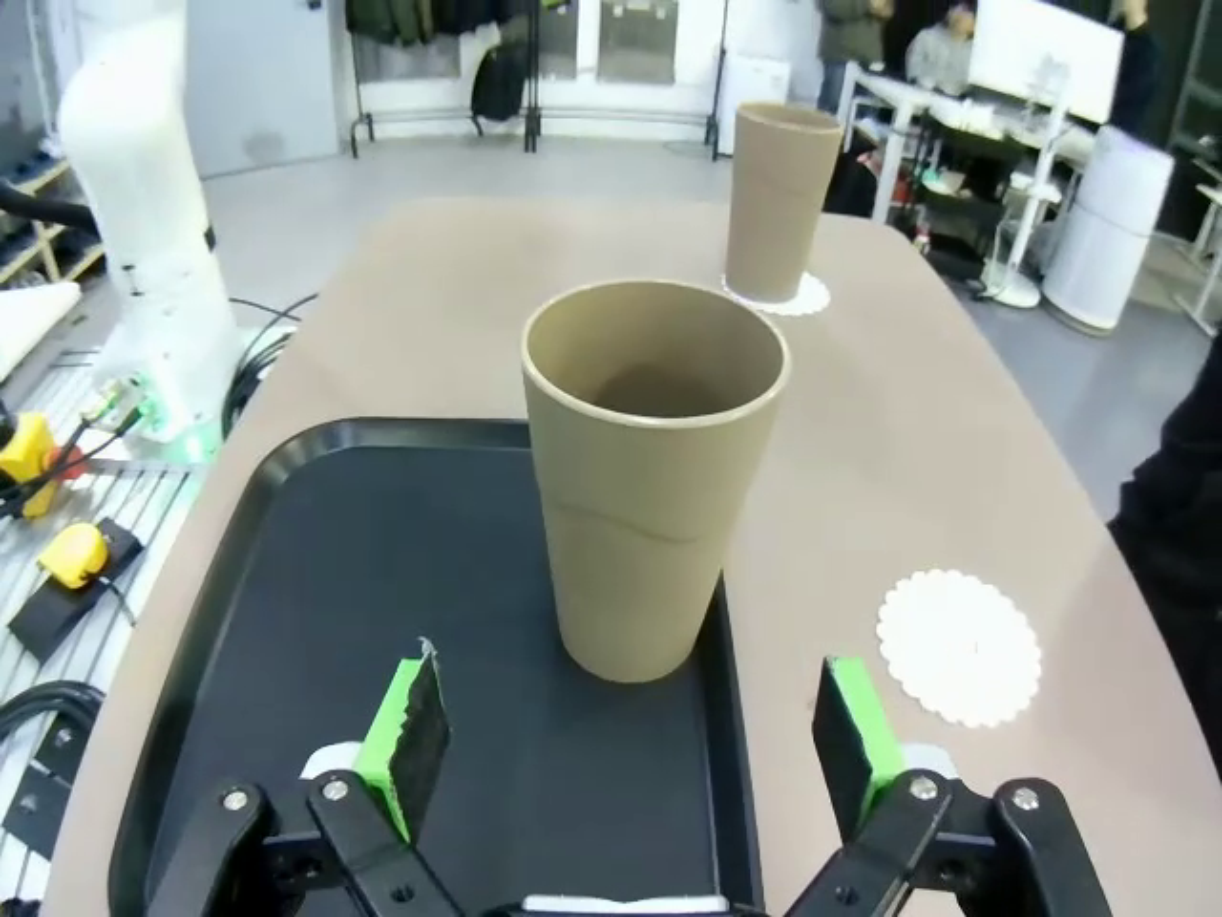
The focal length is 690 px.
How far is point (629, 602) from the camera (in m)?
0.25
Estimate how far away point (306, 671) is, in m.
0.29
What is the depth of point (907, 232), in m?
2.52
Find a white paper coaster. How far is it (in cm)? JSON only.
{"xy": [957, 644], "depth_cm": 32.2}
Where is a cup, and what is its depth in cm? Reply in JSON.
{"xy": [655, 381], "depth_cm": 26.7}
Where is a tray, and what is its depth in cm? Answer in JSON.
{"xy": [379, 533], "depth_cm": 35.8}
